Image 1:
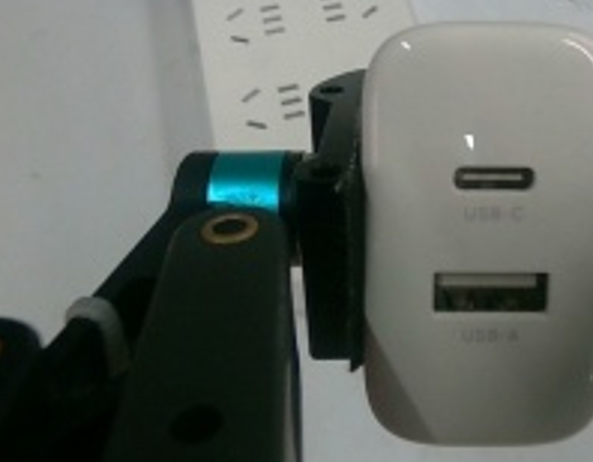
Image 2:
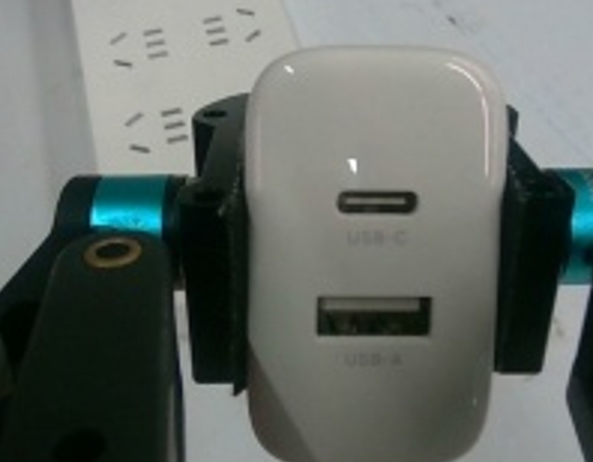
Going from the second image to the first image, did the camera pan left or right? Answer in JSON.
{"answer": "left"}
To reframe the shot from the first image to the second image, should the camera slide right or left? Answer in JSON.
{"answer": "right"}
